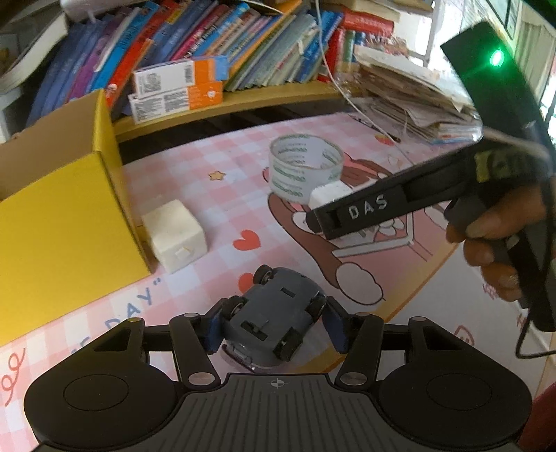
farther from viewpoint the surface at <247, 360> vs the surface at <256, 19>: surface at <256, 19>
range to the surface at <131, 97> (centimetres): 29.7
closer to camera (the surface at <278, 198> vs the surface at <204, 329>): surface at <204, 329>
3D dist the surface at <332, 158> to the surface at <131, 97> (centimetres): 30.4
